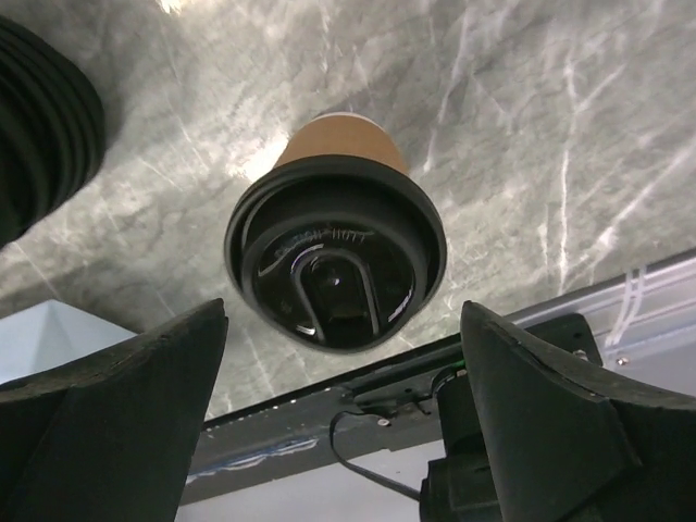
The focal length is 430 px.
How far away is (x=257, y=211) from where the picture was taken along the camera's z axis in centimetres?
15.2

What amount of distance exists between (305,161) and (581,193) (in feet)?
0.61

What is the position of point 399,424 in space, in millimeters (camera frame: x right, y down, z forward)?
(41, 156, 400)

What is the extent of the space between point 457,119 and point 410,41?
4.7cm

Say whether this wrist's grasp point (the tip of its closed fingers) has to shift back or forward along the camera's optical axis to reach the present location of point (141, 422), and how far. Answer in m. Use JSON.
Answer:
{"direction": "back", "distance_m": 0.056}

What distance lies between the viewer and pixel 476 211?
263 millimetres

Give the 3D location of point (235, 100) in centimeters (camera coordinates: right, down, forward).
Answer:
(-6.3, -8.3, 22.2)

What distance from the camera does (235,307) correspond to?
31.8 centimetres

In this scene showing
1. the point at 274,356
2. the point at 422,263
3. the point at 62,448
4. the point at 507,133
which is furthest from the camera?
the point at 274,356

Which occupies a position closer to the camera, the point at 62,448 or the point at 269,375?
the point at 62,448

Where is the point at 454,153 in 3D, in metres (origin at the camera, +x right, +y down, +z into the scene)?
(0.055, -0.059, 0.240)

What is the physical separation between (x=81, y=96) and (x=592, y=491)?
23.9 centimetres

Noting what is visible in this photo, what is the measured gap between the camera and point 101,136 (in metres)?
0.21

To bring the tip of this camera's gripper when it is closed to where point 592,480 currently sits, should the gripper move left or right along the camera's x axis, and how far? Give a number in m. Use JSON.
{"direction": "right", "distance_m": 0.042}

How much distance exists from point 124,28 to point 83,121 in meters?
0.05

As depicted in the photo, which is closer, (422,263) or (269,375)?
(422,263)

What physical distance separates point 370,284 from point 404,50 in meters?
0.12

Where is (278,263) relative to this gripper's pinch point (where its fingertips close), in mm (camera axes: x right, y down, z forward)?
(-23, -17, 8)

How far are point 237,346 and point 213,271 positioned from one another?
80mm

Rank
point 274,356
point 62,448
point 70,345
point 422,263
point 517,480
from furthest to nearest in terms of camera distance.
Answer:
point 274,356 → point 70,345 → point 422,263 → point 517,480 → point 62,448

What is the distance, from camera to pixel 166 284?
11.96 inches

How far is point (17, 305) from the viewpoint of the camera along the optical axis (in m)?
0.32

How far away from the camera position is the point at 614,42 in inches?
8.00

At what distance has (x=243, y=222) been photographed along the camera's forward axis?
156mm

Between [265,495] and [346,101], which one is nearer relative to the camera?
[346,101]

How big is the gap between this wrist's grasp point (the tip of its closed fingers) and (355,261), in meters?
0.02

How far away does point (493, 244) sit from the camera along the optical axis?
27.9 cm
